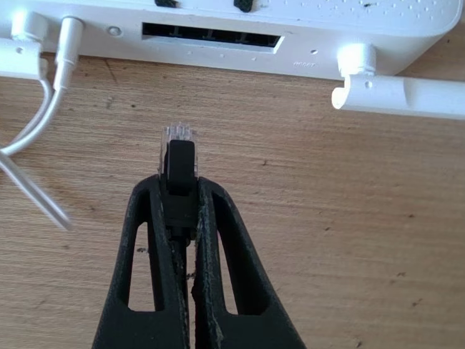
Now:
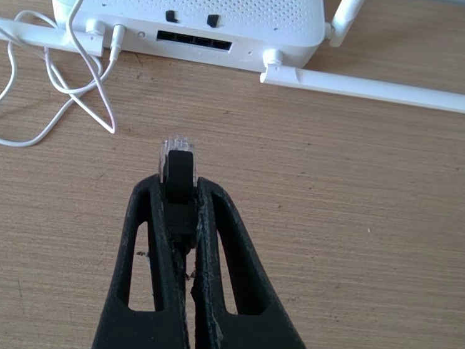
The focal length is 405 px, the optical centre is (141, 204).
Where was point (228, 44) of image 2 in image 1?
[273, 38]
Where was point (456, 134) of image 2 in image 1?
out of view
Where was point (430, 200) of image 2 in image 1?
out of view
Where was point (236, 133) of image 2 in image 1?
[285, 202]
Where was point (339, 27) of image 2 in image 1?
out of view
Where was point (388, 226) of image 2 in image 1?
out of view
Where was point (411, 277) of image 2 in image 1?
out of view
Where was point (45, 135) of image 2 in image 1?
out of view
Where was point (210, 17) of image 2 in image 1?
out of view
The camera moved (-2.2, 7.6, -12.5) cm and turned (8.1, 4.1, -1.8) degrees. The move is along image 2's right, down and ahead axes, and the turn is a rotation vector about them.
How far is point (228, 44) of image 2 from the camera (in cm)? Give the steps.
Same point in image 1: (273, 38)
Lens distortion: small
With the camera's turn undone = (273, 38) rotated by (-8.1, -4.1, 1.8) degrees = (240, 108)
Shift in y = 108 - 44 = 64 px
Pixels from centre = 108 - 204 = -96 px
Depth = (focal length * move down - pixels from centre * move ahead) / shift = (405 * 7.6 - (-96) * (-12.5)) / 64 = (3078 - 1200) / 64 = 1878 / 64 = 29.3 cm
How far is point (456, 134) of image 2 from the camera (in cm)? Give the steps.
Same point in image 1: out of view, so can't triangulate
Estimated depth ~ 31.5 cm
